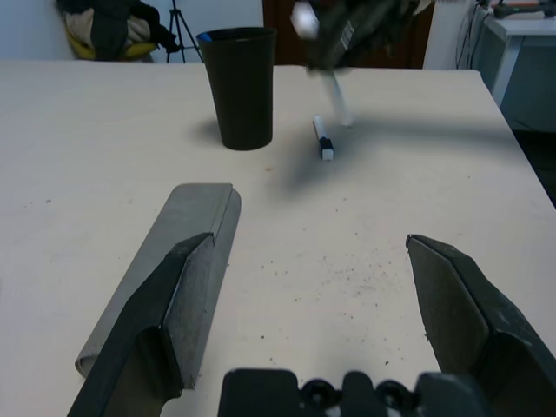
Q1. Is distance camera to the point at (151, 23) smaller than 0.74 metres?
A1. No

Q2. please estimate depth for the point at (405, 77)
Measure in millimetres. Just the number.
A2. 582

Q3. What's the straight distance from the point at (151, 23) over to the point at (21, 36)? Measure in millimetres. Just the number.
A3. 510

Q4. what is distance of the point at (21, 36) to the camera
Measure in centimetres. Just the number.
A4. 134.5

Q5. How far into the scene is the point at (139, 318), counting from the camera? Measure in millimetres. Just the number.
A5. 77

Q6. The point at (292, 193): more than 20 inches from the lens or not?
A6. No

